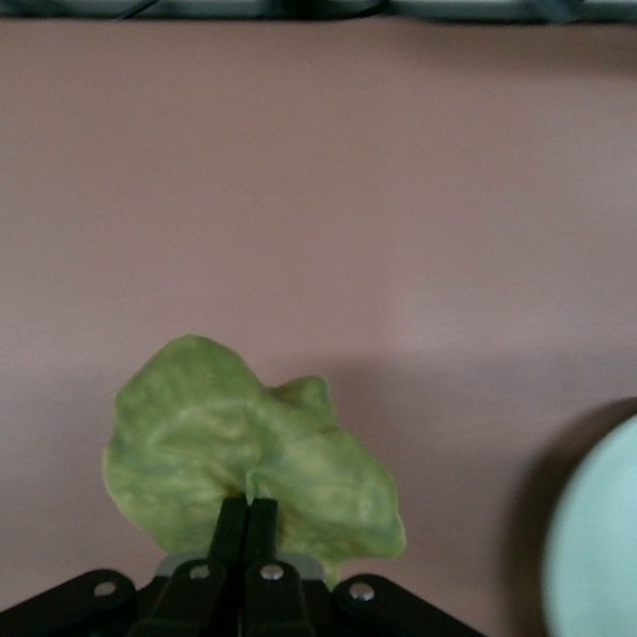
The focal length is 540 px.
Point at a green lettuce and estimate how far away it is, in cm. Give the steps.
Pixel: (205, 434)
Edge pixels: (114, 431), (392, 482)
Size in pixels = √((392 − 114)² + (482 − 431)²) = 283 px
True size ≈ 8.7 cm
Distance = focal length × true size ÷ size in pixels = 540 × 8.7 ÷ 283 = 16.6 cm
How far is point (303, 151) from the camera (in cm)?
32.2
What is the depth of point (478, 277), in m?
0.321
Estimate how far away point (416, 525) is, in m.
0.306
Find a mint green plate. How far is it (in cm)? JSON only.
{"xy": [634, 563], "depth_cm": 30.2}
